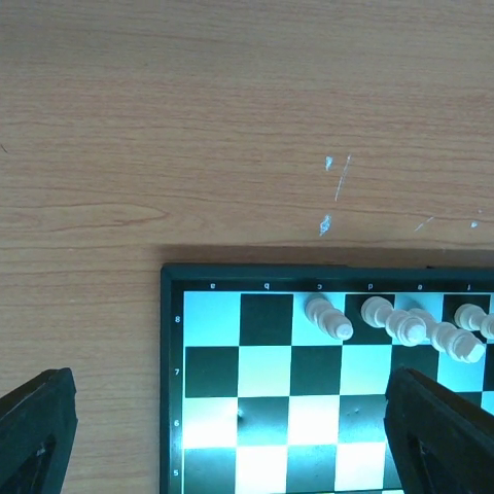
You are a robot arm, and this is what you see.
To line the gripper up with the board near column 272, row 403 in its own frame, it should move 1 inch right and 5 inches down.
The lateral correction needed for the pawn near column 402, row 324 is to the right.
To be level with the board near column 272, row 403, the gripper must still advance 4 inches.
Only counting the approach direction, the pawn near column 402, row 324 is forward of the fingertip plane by 4 inches.
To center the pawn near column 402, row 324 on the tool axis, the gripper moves 3 inches right and 2 inches down.
